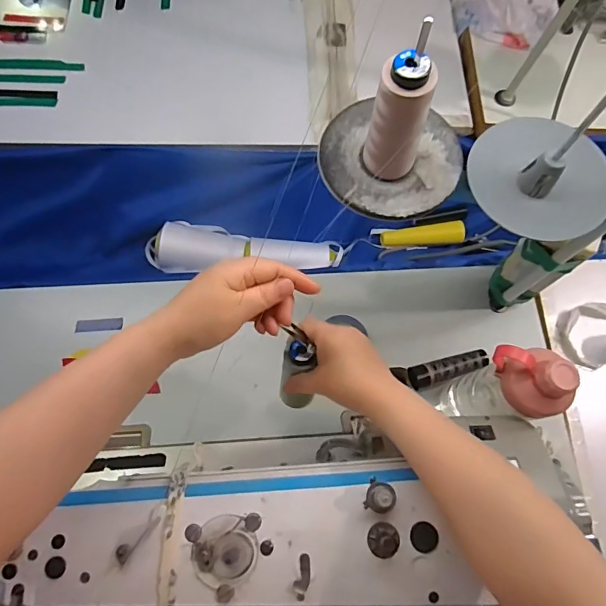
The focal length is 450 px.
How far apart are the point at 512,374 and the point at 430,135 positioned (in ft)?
0.805

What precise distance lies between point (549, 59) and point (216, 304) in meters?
0.919

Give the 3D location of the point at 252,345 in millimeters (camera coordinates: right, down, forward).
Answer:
(-74, 62, 652)

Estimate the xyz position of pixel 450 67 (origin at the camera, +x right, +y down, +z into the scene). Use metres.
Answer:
(0.281, -0.450, 0.858)

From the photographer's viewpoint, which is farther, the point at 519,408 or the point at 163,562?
the point at 519,408

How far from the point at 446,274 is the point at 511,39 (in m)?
0.504

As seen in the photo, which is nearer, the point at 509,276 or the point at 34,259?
the point at 509,276

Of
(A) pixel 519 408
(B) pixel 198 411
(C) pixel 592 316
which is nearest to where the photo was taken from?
(A) pixel 519 408

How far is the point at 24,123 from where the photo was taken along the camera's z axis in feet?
2.603

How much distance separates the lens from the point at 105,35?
85.1 centimetres

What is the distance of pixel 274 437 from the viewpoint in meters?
0.609

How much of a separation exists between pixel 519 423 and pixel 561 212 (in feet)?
0.683

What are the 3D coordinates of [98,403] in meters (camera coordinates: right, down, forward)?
(-0.150, 0.074, 0.330)

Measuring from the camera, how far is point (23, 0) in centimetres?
85.7

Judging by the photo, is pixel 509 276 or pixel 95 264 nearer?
pixel 509 276

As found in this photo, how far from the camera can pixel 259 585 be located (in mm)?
363

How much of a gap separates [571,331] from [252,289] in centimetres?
57.2

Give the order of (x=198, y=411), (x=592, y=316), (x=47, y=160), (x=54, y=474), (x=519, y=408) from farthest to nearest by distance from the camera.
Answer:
(x=47, y=160) > (x=592, y=316) > (x=198, y=411) > (x=519, y=408) > (x=54, y=474)

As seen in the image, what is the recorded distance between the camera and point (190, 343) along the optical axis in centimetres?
34.9

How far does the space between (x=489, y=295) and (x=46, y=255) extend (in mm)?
794

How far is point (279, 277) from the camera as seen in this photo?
14.37 inches

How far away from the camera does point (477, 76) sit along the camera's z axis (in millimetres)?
839

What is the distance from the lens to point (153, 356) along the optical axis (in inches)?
13.33
